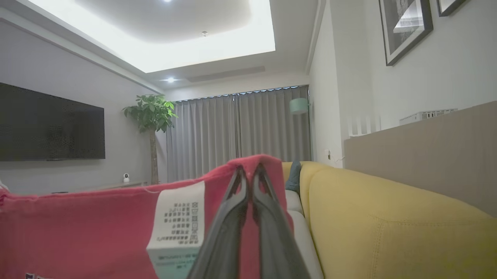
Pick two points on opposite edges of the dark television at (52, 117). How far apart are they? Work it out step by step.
Actual size ≈ 72.7 cm
Opposite edges: (52, 95), (52, 160)
Size in pixels = 160 - 95 = 65 px
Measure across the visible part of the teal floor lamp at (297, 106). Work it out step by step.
Actual size ≈ 30.6 cm
Opposite edges: (289, 107), (308, 105)
Size in pixels = √((308 - 289)² + (107 - 105)²) = 19 px
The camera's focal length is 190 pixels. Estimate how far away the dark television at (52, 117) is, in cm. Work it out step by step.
Distance = focal length · actual size / size in pixels = 190 · 72.7 / 65 = 212.5 cm
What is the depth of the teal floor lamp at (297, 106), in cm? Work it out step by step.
Distance = focal length · actual size / size in pixels = 190 · 30.6 / 19 = 306.0 cm
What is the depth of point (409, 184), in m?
0.717
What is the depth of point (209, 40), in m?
2.885
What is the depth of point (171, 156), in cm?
420.0
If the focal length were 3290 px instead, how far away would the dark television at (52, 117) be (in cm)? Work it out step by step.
Distance = focal length · actual size / size in pixels = 3290 · 72.7 / 65 = 3679.7 cm
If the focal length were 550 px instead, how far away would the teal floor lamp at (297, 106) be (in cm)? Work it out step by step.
Distance = focal length · actual size / size in pixels = 550 · 30.6 / 19 = 885.8 cm
